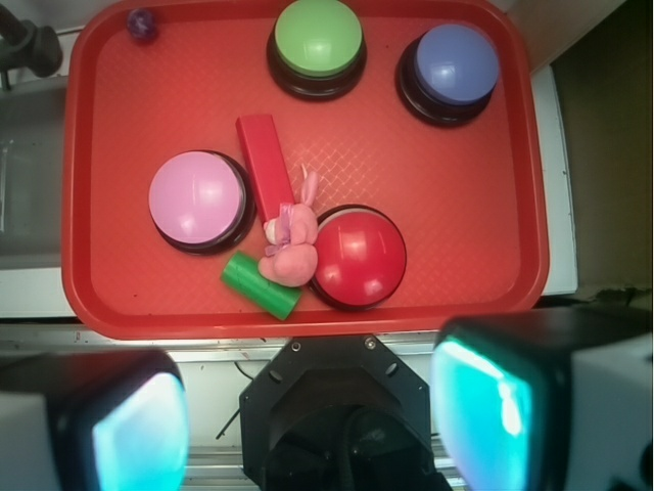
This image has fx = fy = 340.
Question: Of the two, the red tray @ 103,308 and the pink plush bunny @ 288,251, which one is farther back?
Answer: I think the red tray.

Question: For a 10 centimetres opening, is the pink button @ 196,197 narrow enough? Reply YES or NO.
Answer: YES.

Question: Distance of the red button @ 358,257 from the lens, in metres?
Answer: Roughly 0.251 metres.

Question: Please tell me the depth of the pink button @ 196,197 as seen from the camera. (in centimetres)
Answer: That's 25.1 centimetres.

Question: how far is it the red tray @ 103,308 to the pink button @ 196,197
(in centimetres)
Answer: Roughly 12.6 centimetres in a straight line.

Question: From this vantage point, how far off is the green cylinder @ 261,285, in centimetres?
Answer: It's 25.3 centimetres away.

